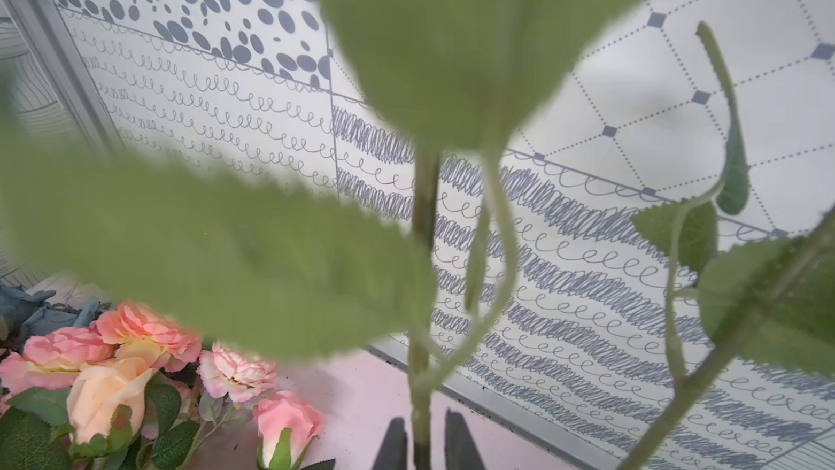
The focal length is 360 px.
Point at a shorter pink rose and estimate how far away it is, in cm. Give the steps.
Position in the image: (49, 363)
Endpoints: (47, 334), (63, 387)
Apparent span = sqrt((63 - 47)^2 + (387 - 334)^2) = 55 px
True span ≈ 4.0 cm
Depth = focal length * true span / apparent span = 360 * 4.0 / 55 = 26.2 cm
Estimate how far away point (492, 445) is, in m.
0.357
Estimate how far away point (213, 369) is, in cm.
30.2
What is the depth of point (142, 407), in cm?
25.6
